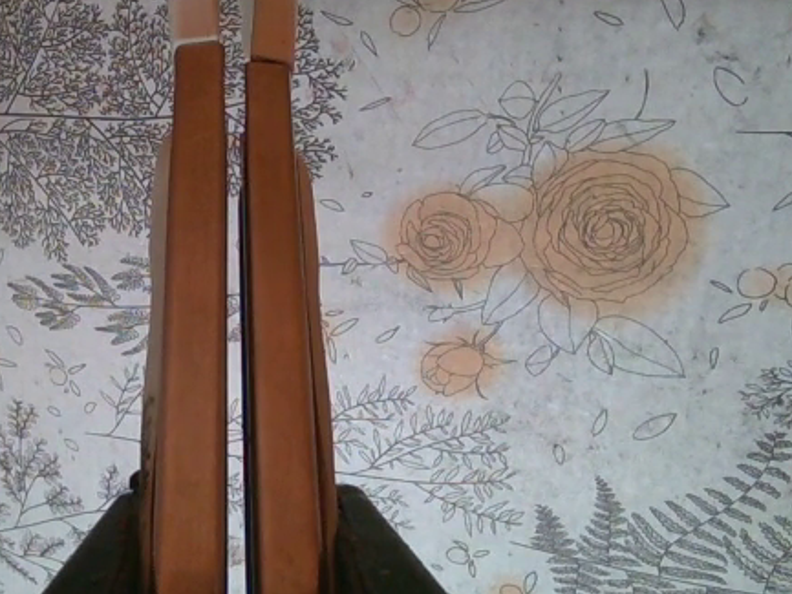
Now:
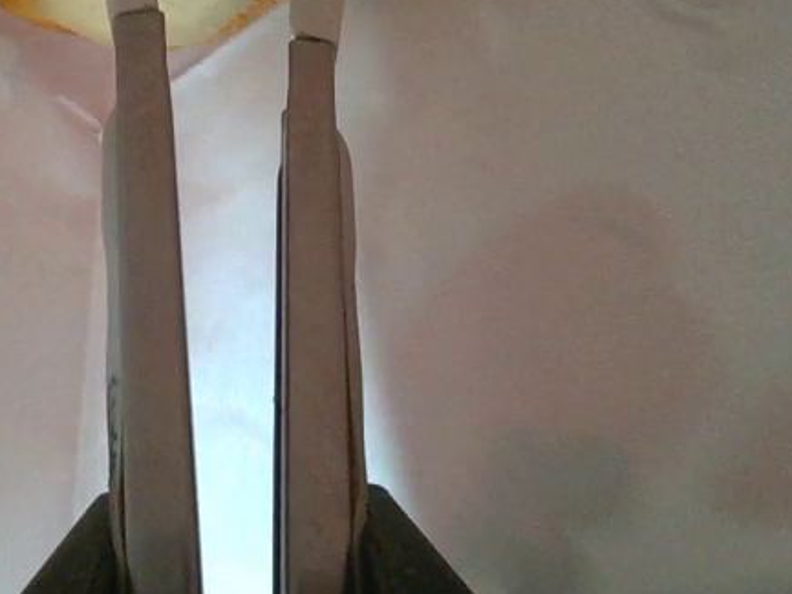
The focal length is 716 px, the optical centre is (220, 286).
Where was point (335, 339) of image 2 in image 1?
moved
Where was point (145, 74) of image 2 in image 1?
moved
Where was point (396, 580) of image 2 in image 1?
on the gripper
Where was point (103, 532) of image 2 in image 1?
on the gripper
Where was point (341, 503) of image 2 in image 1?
on the gripper
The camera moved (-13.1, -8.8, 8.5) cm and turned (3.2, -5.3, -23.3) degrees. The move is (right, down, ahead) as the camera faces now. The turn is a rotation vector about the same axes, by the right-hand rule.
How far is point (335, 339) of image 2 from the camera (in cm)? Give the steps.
Same point in image 1: it moved, so can't triangulate
Depth ≈ 8.8 cm
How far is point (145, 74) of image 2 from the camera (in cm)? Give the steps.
Same point in image 1: it moved, so can't triangulate
Depth ≈ 9.9 cm
